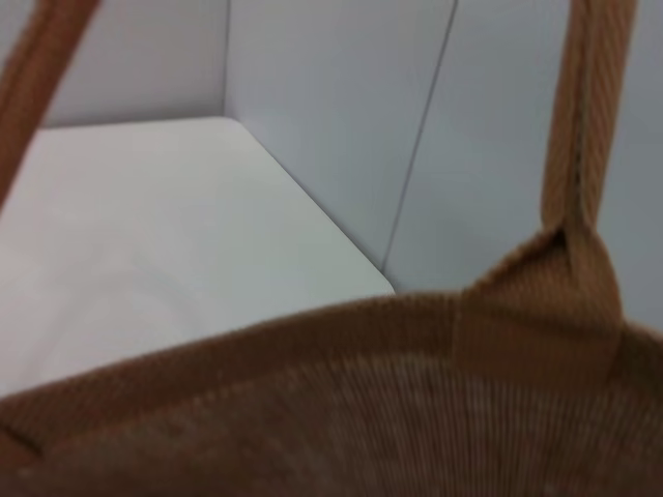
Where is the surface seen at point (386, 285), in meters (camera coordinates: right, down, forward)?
(0.046, 0.034, 0.593)

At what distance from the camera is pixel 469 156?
486 millimetres

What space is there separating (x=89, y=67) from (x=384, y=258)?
408 mm

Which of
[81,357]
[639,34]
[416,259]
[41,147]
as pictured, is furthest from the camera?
[41,147]

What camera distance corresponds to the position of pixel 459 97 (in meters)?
0.483

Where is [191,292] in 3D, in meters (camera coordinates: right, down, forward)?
(-0.126, 0.036, 0.535)

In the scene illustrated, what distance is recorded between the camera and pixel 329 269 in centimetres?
59.5

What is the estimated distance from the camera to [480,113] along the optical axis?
0.468 m

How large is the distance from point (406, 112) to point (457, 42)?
7.9cm

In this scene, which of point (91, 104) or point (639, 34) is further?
point (91, 104)

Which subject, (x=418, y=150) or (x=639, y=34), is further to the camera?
(x=418, y=150)

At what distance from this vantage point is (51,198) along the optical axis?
61.2 centimetres

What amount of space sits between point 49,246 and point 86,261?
38 mm

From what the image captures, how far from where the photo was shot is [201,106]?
2.742 feet

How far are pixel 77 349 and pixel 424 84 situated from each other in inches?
13.29

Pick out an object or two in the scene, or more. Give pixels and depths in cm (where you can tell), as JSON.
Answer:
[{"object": "strap", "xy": [585, 115]}, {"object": "table", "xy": [156, 229], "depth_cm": 60.1}]

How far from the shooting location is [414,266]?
57.1cm

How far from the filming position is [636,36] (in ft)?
1.169
